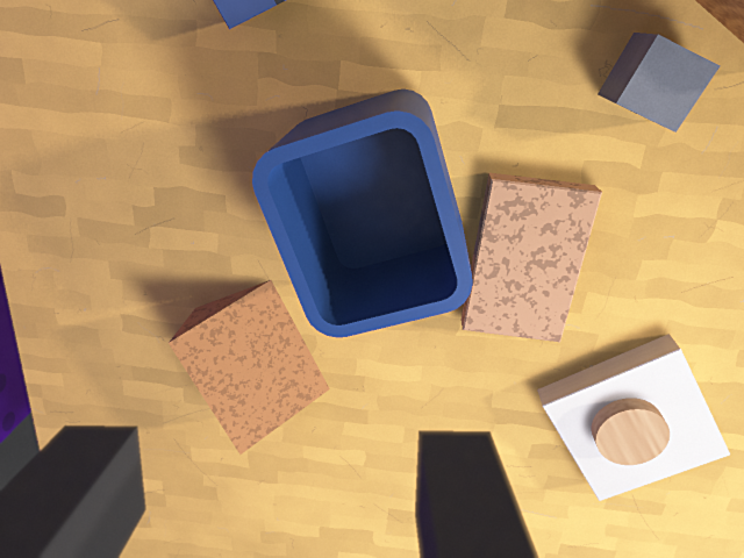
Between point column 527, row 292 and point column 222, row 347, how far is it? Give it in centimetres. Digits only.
15
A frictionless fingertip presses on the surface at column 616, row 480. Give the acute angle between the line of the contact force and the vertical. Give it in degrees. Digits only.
0
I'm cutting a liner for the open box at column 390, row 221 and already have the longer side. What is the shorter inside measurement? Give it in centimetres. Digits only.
6
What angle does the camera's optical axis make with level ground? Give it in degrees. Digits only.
65
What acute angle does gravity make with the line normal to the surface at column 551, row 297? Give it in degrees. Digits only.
0
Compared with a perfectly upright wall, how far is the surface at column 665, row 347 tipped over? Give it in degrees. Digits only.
1
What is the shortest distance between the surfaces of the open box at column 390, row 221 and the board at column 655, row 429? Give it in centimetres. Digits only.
9
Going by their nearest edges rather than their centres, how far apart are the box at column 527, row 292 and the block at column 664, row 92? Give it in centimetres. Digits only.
3
